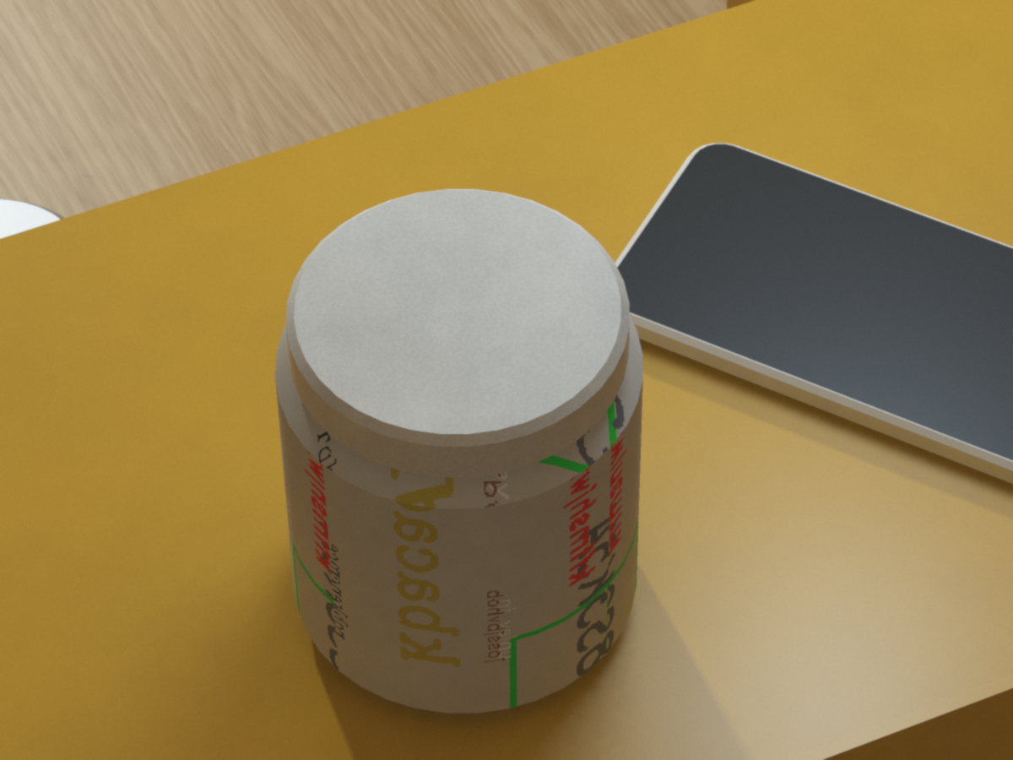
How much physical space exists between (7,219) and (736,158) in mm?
497

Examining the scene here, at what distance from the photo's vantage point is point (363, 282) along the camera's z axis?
0.835 metres

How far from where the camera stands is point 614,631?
0.888 meters

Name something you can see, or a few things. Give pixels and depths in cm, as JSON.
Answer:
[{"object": "jar", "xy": [461, 449], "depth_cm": 80.6}]

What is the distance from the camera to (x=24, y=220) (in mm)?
1418

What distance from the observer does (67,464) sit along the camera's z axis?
938 millimetres

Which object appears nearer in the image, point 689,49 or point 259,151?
point 689,49

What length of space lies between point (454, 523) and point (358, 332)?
49 millimetres

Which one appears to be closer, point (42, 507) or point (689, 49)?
point (42, 507)

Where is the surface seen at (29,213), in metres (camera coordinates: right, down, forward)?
(-0.188, -0.066, 1.421)

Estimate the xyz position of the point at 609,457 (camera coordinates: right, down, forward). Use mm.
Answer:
(24, 18, 830)

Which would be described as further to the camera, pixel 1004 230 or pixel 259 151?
pixel 259 151

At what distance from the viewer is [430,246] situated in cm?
84.2

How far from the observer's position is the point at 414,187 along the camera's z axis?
1001mm

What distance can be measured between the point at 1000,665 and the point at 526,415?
158 millimetres

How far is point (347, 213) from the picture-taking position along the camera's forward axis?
3.264 ft

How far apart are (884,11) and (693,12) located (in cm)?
50.1

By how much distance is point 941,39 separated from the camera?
1037 mm
